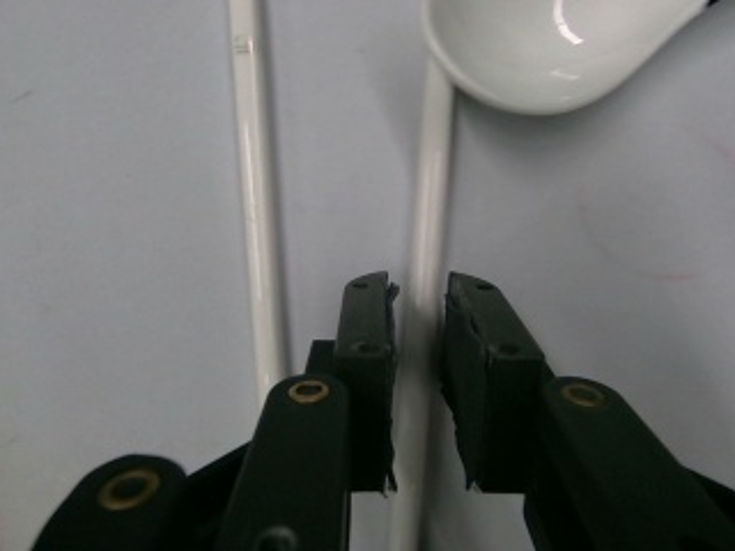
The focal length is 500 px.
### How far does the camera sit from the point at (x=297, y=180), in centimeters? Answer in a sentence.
The camera sees the point at (x=297, y=180) at a depth of 11.9 centimeters.

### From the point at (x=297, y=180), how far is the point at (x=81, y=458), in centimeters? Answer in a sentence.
The Euclidean distance from the point at (x=297, y=180) to the point at (x=81, y=458) measures 7.9 centimeters.

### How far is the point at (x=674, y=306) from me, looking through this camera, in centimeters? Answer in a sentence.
Measured from the camera, the point at (x=674, y=306) is 11.0 centimeters away.

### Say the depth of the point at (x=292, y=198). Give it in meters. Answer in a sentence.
Relative to the camera, the point at (x=292, y=198) sits at a depth of 0.118 meters.

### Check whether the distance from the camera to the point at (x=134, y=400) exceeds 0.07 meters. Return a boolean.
True

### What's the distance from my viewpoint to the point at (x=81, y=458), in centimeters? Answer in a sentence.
The distance from the camera to the point at (x=81, y=458) is 10.8 centimeters.

